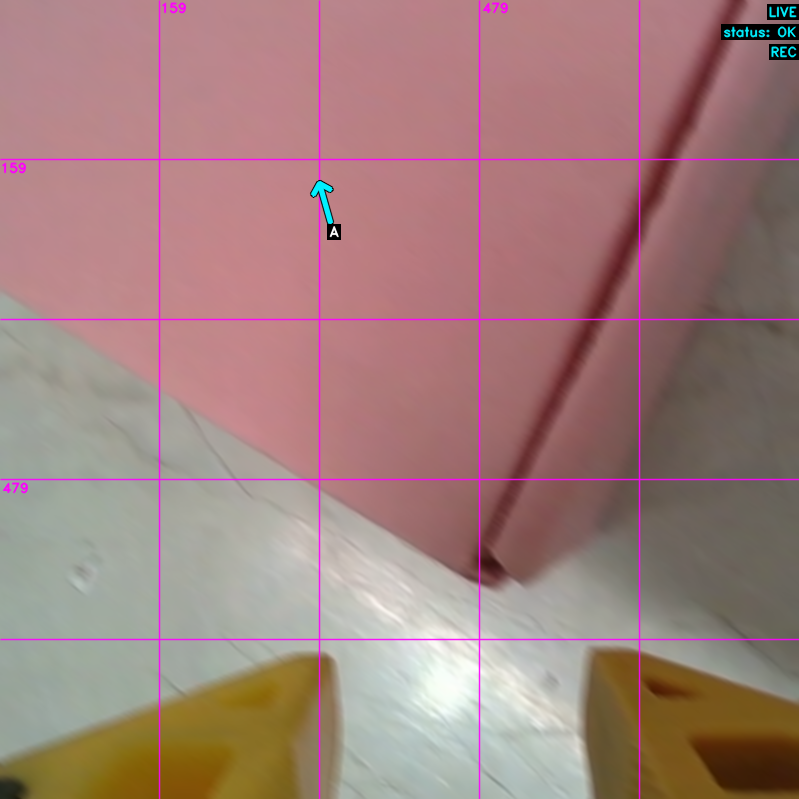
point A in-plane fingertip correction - 1.8 centimeters to the left, 5.3 centimeters up.
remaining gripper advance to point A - 3.5 centimeters.
